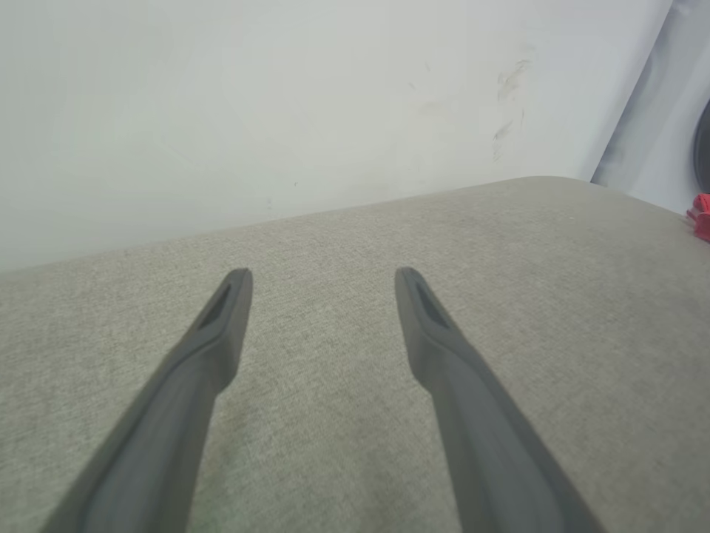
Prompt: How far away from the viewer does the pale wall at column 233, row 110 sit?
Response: About 39.5 centimetres.

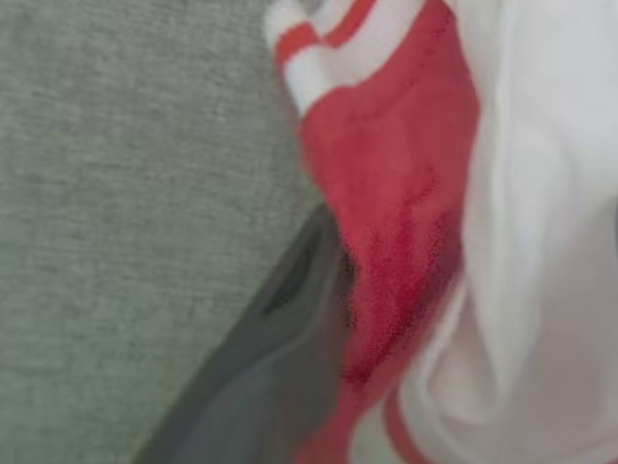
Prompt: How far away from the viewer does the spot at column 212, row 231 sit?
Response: About 13.1 centimetres.

